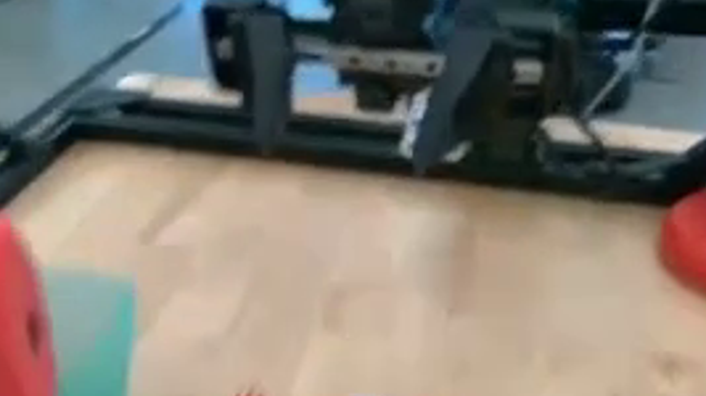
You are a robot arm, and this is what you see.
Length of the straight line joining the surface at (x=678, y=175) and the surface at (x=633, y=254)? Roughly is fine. 10 cm
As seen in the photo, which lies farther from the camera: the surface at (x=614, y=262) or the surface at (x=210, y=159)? The surface at (x=210, y=159)
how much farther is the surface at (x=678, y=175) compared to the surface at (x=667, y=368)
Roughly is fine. 19 cm
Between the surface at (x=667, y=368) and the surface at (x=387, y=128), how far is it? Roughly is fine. 33 cm
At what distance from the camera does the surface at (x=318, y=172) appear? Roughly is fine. 71 cm
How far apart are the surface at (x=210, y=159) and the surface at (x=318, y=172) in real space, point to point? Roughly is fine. 9 cm
